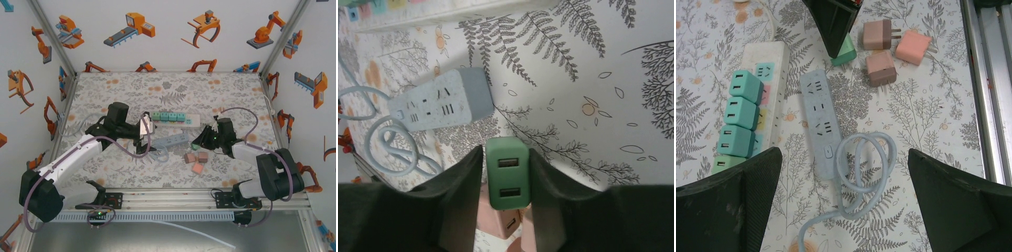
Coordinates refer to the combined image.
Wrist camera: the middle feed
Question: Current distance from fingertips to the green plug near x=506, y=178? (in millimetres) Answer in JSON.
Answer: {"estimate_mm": 30}

